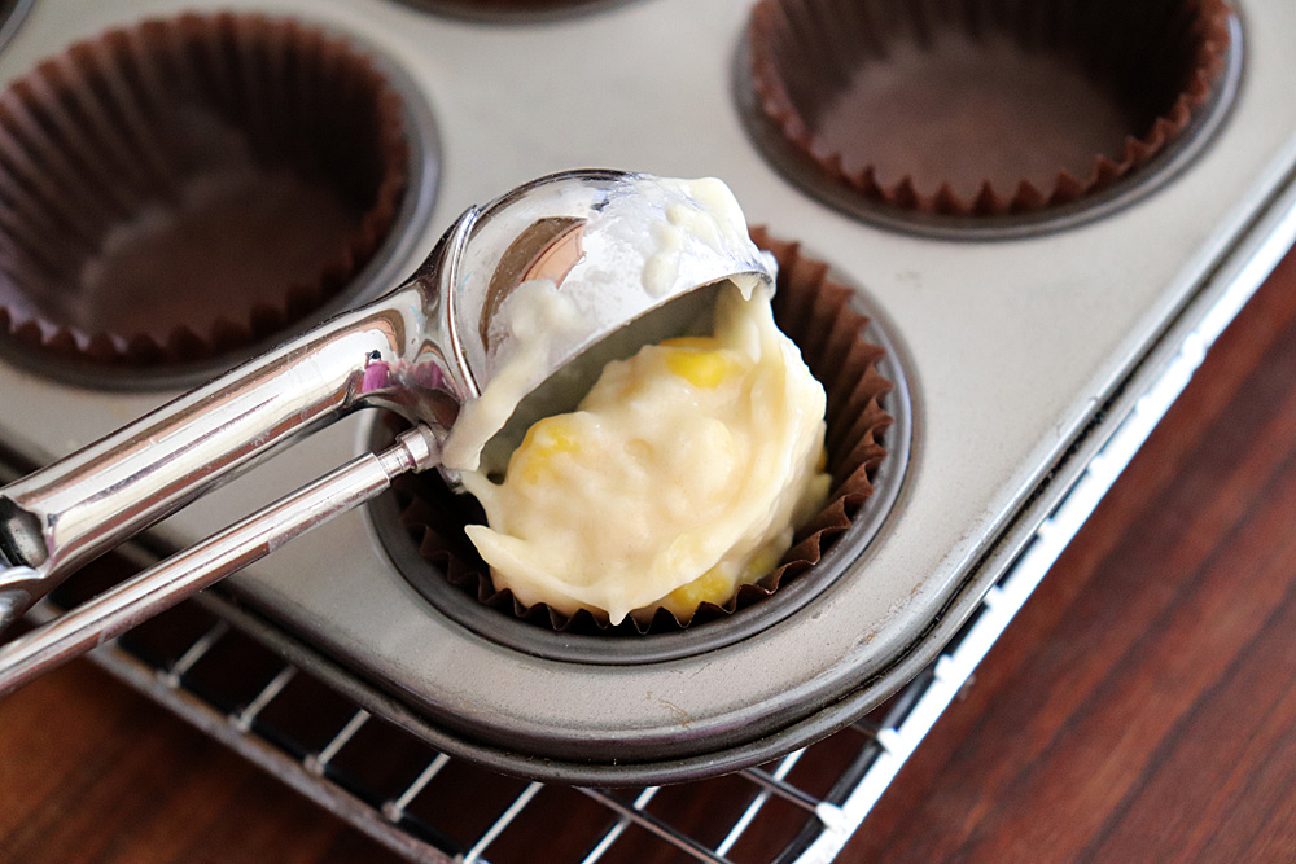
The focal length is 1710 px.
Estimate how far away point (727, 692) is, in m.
0.21
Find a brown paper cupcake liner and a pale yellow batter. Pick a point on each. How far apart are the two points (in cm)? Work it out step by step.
Brown paper cupcake liner: at (845, 450), depth ≈ 23.4 cm
Pale yellow batter: at (664, 476), depth ≈ 21.3 cm
Difference in the image plane ≈ 2.5 cm
Depth difference = 23.4 − 21.3 = 2.1 cm
Straight-line distance = √(difference in the image plane² + depth difference²) = √(2.5² + 2.1²) = 3.3 cm
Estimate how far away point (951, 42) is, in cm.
29.3
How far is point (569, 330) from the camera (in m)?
0.20
